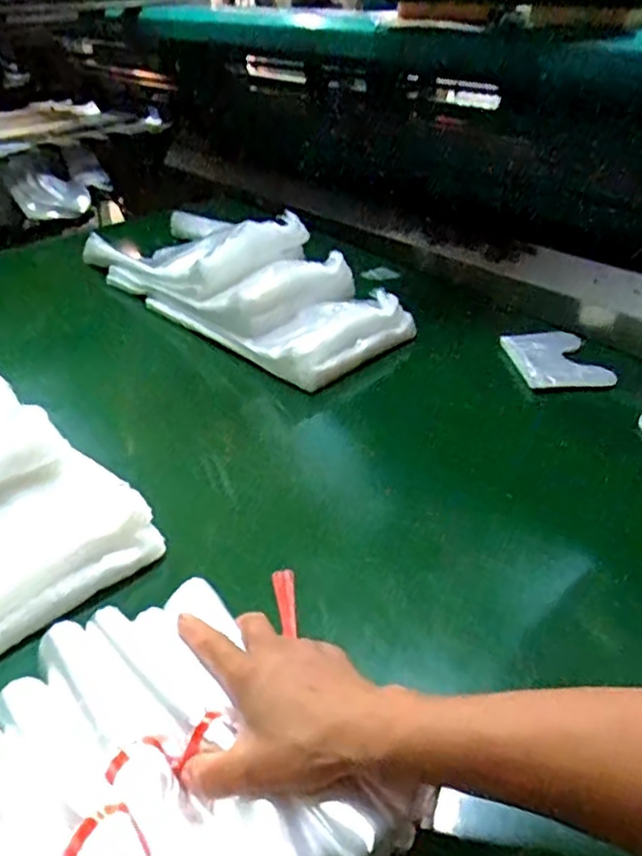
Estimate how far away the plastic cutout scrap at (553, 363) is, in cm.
82.4
